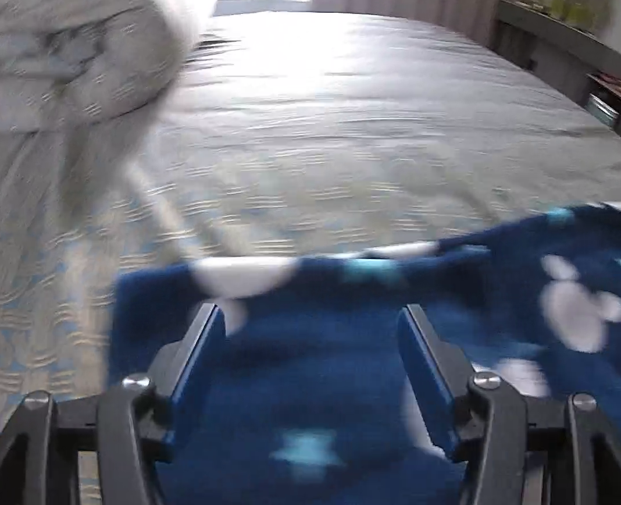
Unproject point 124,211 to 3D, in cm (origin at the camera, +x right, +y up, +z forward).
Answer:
(-19.8, 4.1, 34.3)

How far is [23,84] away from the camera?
414 mm

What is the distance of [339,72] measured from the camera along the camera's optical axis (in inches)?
24.42

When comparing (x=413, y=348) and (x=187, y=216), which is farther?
(x=187, y=216)

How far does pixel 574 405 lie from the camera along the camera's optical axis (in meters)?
0.067

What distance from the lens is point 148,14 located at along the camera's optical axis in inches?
15.47

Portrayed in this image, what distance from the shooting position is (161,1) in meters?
0.412

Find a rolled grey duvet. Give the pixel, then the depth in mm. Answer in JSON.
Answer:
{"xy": [52, 46], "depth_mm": 378}

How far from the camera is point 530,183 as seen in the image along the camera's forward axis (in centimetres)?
39.6

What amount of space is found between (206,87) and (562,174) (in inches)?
23.28

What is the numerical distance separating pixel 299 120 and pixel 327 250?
0.245 metres

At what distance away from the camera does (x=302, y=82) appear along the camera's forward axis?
1.885 ft

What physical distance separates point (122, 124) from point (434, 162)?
1.479 ft

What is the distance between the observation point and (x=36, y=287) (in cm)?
26.1

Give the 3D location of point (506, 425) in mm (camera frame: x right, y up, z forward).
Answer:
(43, -39, 64)

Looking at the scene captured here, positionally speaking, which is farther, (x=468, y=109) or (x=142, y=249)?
(x=468, y=109)

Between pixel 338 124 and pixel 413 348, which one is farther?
pixel 338 124

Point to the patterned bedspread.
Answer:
[4,320]

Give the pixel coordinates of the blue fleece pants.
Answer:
(325, 379)

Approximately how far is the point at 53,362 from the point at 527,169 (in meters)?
0.572
